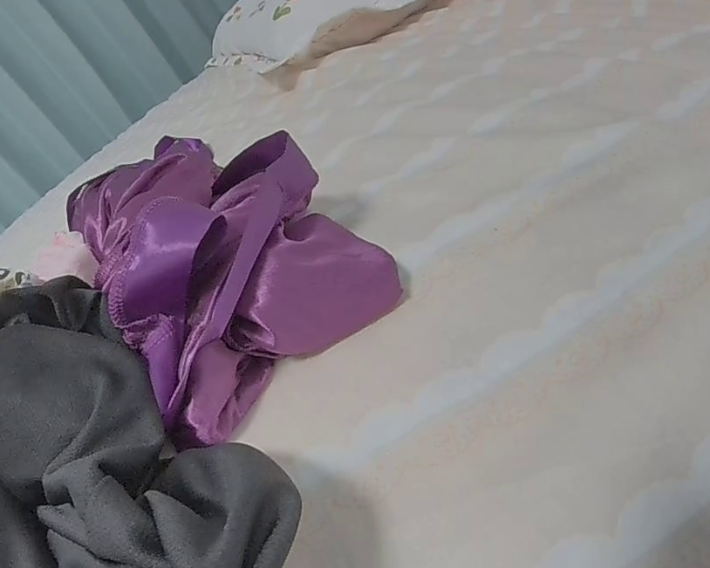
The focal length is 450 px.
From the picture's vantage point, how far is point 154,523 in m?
0.10

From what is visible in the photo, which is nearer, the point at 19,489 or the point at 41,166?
the point at 19,489

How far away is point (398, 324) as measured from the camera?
0.20 meters

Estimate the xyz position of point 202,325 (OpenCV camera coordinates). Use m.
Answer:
(-0.066, 0.016, 0.191)

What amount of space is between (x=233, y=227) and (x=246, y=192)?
0.03 metres

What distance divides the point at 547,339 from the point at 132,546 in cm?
16.0

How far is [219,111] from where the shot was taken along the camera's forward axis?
2.098 ft

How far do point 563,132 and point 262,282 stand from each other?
20.2 cm

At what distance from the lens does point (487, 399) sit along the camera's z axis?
0.16 meters

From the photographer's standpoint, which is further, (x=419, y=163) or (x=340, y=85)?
(x=340, y=85)

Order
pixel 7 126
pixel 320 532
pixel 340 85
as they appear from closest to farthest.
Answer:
pixel 320 532 < pixel 340 85 < pixel 7 126

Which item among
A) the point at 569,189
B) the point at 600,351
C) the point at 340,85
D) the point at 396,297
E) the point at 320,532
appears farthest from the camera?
the point at 340,85

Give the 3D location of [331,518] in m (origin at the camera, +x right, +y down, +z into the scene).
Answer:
(-0.005, 0.079, 0.143)

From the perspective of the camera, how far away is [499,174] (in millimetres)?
264

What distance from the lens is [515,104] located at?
0.32m

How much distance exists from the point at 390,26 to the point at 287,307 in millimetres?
528

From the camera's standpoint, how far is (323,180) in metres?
0.33

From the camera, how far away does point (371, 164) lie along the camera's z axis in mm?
325

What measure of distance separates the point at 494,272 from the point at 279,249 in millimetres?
96

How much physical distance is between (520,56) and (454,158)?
0.549 ft

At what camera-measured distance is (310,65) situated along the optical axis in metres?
0.58

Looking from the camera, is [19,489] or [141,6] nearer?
[19,489]

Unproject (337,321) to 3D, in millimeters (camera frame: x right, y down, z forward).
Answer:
(-7, 16, 206)
